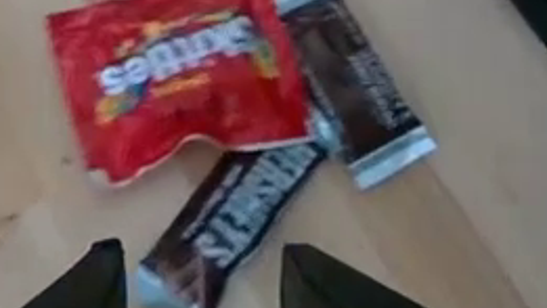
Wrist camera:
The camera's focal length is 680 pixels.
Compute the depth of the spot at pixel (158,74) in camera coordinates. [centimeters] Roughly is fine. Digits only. 22
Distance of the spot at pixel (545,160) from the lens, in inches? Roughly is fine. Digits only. 10
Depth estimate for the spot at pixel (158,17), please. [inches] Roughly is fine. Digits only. 9
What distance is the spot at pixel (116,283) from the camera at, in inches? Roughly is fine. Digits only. 3
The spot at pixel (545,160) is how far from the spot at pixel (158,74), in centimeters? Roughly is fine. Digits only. 14
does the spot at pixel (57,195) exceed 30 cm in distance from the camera No
